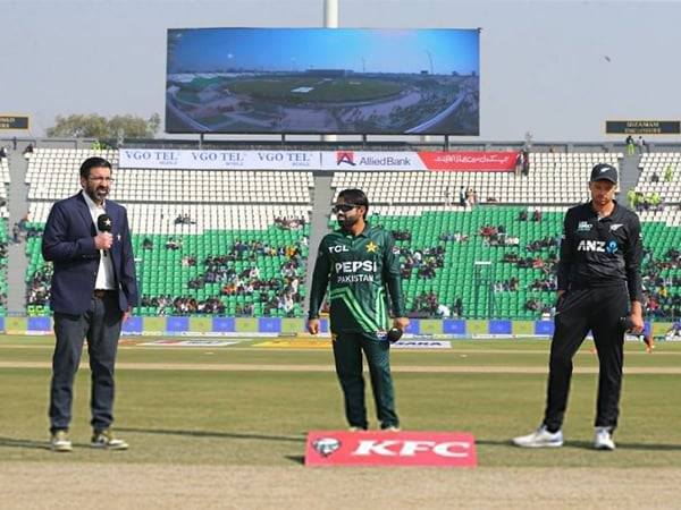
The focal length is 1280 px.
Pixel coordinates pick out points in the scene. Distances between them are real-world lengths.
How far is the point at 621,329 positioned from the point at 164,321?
36.2m

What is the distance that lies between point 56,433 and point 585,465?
13.0ft

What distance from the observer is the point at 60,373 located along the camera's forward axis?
995 centimetres

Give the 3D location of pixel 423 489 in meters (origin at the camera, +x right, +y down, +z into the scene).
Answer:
(0.52, 1.46, 7.99)

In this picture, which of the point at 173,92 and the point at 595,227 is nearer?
the point at 595,227

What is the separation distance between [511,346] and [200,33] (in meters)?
28.8

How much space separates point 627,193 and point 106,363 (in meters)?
51.3

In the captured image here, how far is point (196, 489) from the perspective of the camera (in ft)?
26.2

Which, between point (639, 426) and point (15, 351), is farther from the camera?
point (15, 351)

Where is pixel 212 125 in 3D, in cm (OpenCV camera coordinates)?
(-577, -587, 5781)

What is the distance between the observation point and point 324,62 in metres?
58.0

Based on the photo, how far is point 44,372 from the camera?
20078mm

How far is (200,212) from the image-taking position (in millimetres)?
58844

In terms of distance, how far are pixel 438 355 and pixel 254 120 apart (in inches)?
1237

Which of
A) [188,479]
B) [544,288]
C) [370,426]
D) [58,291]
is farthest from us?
[544,288]

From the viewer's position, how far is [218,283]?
5328 cm

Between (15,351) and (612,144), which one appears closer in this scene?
(15,351)

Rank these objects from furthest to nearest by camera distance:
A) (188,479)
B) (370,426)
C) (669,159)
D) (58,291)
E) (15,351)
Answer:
(669,159)
(15,351)
(370,426)
(58,291)
(188,479)

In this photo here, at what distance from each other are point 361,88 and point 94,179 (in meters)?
48.5

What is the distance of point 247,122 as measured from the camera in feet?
190

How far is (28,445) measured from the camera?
10039 millimetres

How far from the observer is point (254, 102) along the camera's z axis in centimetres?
5800

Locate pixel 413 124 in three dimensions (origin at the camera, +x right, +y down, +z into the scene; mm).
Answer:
(3281, -5875, 57375)
